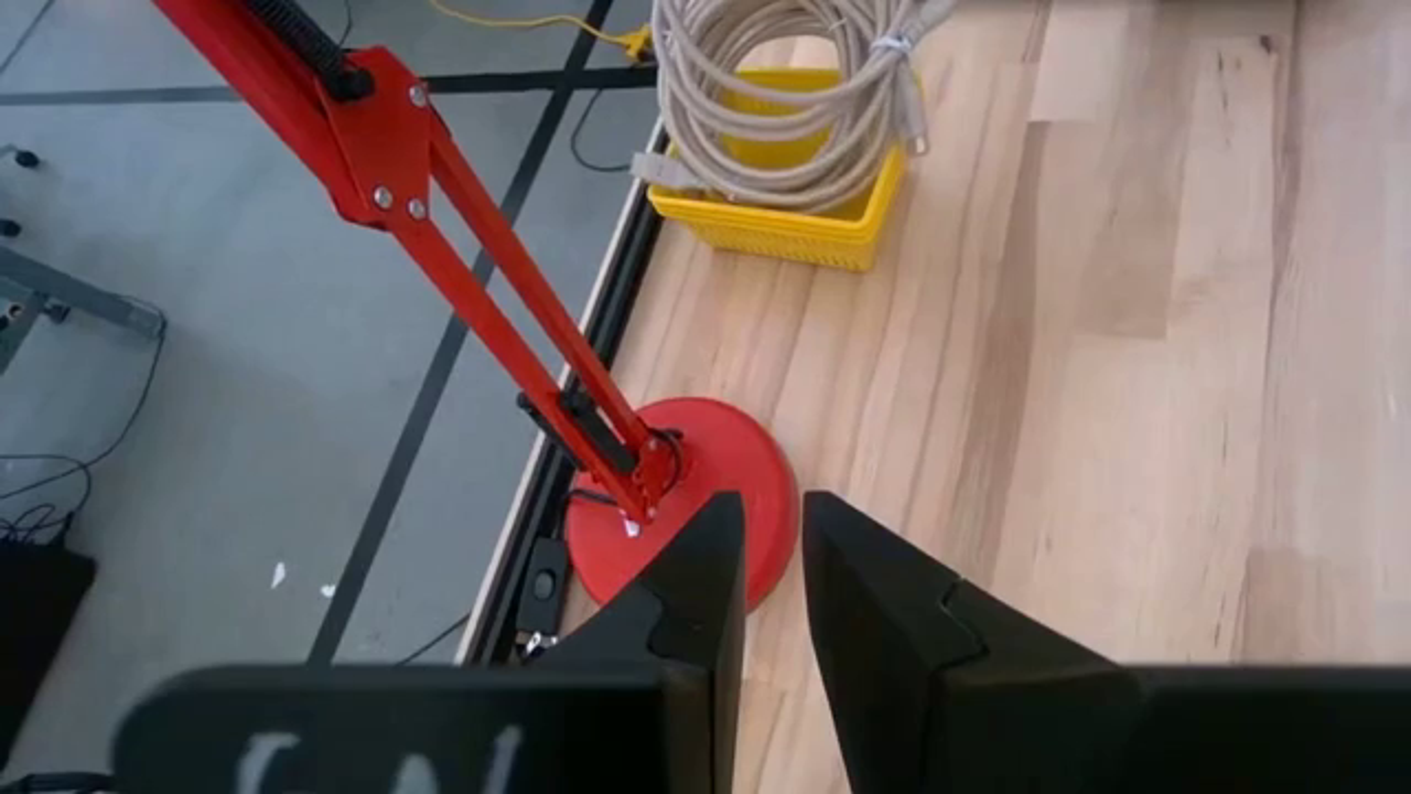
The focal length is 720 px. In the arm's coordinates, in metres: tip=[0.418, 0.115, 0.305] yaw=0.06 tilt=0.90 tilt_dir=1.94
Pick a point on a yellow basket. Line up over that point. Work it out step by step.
Yellow basket: at (830, 239)
Spot straight below the gripper: (945, 707)
Error right in the picture ≈ -0.024 m
Error up in the picture ≈ 0.253 m
Picture right, in the arm's axes = (cos(yaw), sin(yaw)) = (cos(0.06), sin(0.06)) = (0.998, 0.060)
Picture up, in the arm's axes = (-sin(yaw), cos(yaw)) = (-0.060, 0.998)
Move = error right * picture right + error up * picture up = -0.024 * (0.998, 0.060) + 0.253 * (-0.060, 0.998) = (-0.039, 0.251) m
Goal = tip + move = (0.418, 0.115) + (-0.039, 0.251) = (0.379, 0.366) m
Length of the move = sqrt((-0.039)^2 + 0.251^2) = 0.254 m
Already lined up (within 0.02 m)? 0.254 >= 0.02, so no
